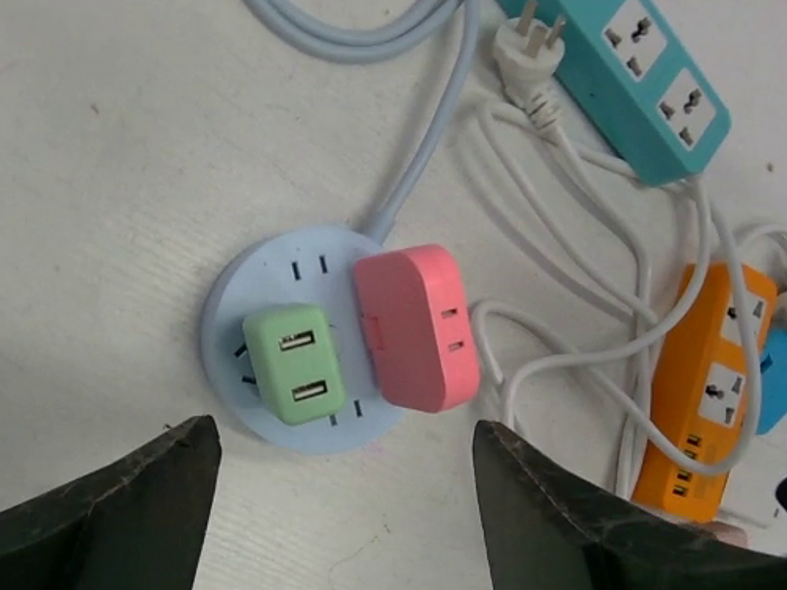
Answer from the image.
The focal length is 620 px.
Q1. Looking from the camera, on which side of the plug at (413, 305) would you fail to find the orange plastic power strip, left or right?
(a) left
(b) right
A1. (a)

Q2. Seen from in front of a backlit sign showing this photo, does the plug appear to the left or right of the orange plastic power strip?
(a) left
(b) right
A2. (a)

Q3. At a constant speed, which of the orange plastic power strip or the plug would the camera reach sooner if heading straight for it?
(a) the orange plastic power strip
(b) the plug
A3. (b)

